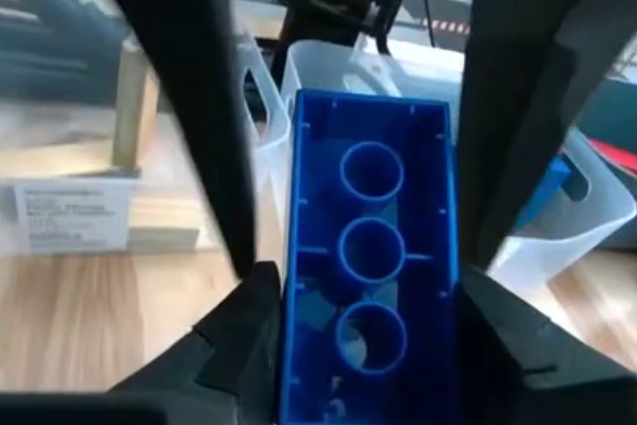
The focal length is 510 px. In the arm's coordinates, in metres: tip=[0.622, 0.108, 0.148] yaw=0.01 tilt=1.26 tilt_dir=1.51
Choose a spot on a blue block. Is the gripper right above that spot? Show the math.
Blue block: pixel (369, 278)
Going straight down, the gripper lands at: (340, 287)
Error right in the image ≈ 0.003 m
Error up in the image ≈ -0.005 m
Image right, in the arm's axes = (cos(yaw), sin(yaw)) = (cos(0.01), sin(0.01)) = (1.000, 0.010)
Image up, in the arm's axes = (-sin(yaw), cos(yaw)) = (-0.010, 1.000)
Move = error right · image right + error up · image up = 0.003 · (1.000, 0.010) + (-0.005) · (-0.010, 1.000) = (0.003, -0.005) m
New position = tip + move = (0.622, 0.108) + (0.003, -0.005) = (0.625, 0.103) m
Distance to move = √(0.003² + (-0.005)²) = 0.006 m
Lined up (within 0.02 m)? 0.006 < 0.02, so yes
